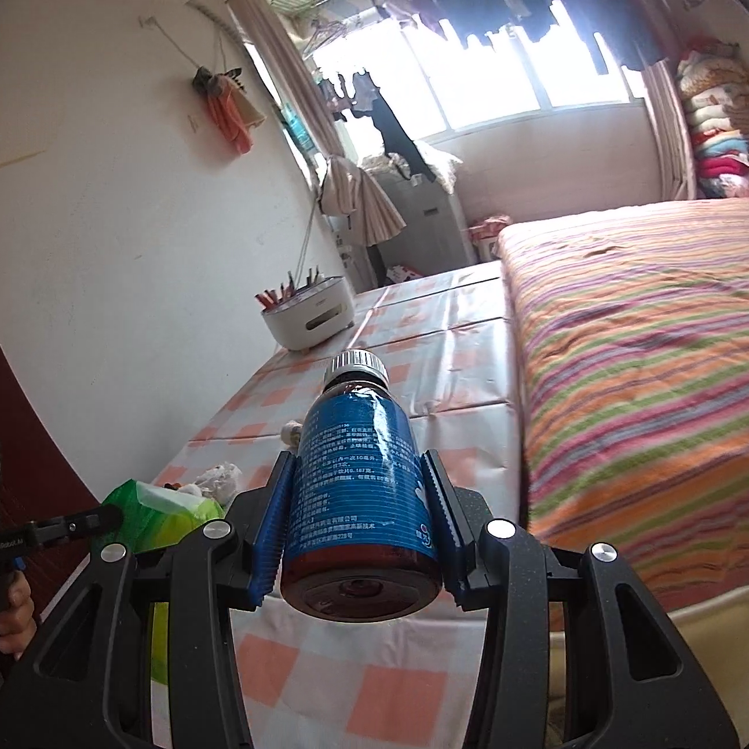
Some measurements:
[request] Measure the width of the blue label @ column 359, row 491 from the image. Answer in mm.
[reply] 36
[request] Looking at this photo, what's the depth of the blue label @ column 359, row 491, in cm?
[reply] 8.8
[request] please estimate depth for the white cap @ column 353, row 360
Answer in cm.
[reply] 14.3
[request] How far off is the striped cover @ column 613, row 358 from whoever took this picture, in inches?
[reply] 13.6
